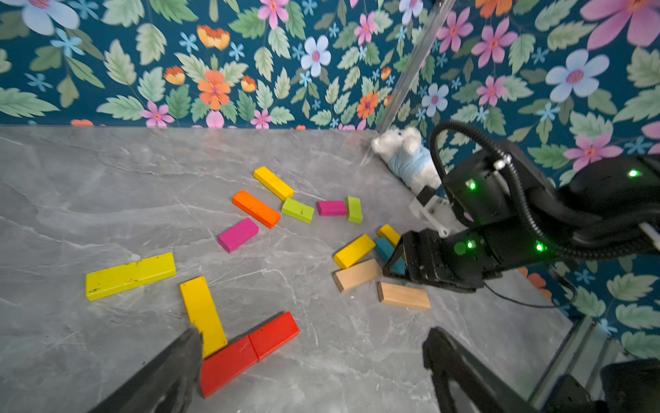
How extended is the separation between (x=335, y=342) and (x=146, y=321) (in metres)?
0.23

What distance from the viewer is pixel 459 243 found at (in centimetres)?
28.1

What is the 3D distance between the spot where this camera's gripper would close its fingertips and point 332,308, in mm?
271

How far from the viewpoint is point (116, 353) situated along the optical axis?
0.803 feet

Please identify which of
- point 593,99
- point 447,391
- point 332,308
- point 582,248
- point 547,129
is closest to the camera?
point 447,391

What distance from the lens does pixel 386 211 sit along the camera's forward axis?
547 mm

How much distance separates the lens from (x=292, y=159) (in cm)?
57.1

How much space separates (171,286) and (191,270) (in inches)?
1.16

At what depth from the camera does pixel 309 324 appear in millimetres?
323

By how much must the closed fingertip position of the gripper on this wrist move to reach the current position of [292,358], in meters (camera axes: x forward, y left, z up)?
(0.195, 0.034, -0.126)

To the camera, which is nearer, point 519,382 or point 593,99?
point 519,382

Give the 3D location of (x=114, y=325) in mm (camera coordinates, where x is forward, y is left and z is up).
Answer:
(260, 231, -124)

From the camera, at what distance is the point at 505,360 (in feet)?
1.24

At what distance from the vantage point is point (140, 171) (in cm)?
41.2

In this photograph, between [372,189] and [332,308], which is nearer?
[332,308]

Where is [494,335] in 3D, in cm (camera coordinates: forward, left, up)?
(40.3, -30.6, -21.0)

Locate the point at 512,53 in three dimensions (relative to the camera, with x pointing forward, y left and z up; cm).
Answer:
(53.6, -44.9, 33.4)

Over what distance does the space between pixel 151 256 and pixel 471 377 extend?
37.7cm

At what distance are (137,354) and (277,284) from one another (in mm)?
171

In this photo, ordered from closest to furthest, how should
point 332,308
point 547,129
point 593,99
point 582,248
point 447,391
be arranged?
point 447,391
point 582,248
point 332,308
point 593,99
point 547,129

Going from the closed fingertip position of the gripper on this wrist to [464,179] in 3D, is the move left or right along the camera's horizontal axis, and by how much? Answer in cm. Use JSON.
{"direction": "right", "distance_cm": 14.9}

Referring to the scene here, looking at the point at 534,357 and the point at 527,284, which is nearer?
the point at 534,357

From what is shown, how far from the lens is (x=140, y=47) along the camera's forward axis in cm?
42.9

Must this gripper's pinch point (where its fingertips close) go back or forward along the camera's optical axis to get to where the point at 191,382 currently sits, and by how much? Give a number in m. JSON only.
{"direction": "back", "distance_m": 0.020}

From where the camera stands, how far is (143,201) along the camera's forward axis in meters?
0.37

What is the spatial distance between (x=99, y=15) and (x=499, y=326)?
2.811 ft

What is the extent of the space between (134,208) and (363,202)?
0.43 metres
